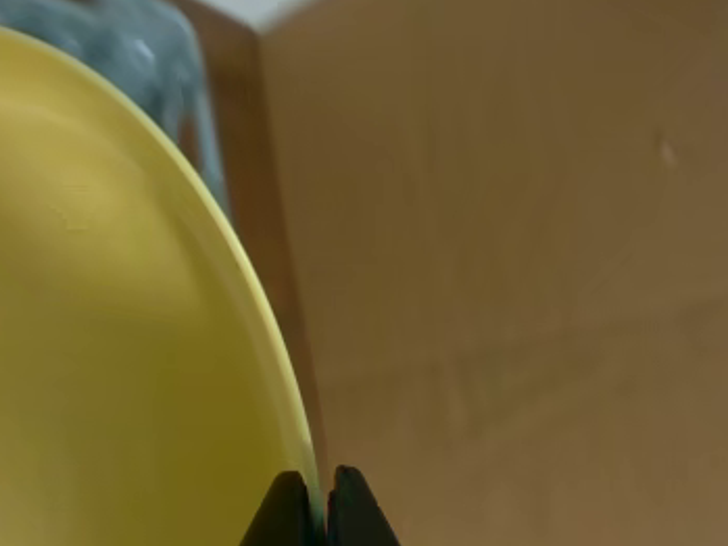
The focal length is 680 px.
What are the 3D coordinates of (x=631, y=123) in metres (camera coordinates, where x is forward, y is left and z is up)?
(0.542, -0.204, 0.115)

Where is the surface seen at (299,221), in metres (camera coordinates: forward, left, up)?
(0.701, 0.069, 0.053)

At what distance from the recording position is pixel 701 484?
19.27 inches

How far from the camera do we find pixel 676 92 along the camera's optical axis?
1.732ft

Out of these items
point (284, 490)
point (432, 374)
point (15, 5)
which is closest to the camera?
point (284, 490)

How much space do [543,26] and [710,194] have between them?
0.198m

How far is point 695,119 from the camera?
51.9 cm

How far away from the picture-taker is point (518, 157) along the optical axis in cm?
58.5

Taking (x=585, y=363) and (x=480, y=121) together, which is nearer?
(x=585, y=363)

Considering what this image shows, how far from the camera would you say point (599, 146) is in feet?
1.811

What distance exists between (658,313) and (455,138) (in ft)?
0.739

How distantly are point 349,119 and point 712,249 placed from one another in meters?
0.345

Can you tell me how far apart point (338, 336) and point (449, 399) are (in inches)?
5.00

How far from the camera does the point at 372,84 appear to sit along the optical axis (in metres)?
0.673

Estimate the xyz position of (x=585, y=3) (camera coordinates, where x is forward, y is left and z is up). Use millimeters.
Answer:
(572, -179, 221)

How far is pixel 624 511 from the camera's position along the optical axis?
1.683ft

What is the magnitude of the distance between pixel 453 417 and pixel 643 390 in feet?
0.502

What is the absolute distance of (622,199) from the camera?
1.768 feet

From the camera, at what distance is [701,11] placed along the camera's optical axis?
0.525m

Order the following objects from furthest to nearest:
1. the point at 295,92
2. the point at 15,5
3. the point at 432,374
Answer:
the point at 295,92 > the point at 432,374 > the point at 15,5

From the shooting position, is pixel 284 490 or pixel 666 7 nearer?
pixel 284 490

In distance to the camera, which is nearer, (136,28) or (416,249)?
(136,28)

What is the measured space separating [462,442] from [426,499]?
0.060 m
